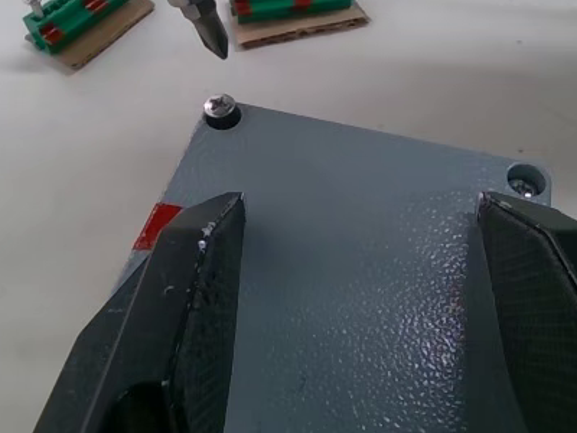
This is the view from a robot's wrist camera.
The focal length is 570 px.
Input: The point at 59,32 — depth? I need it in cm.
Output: 20.3
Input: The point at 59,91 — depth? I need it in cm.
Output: 20.4
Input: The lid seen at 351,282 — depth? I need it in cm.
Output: 9.7
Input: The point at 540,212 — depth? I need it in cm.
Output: 8.6
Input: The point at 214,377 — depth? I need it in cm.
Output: 7.7
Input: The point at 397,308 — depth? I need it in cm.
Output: 9.5
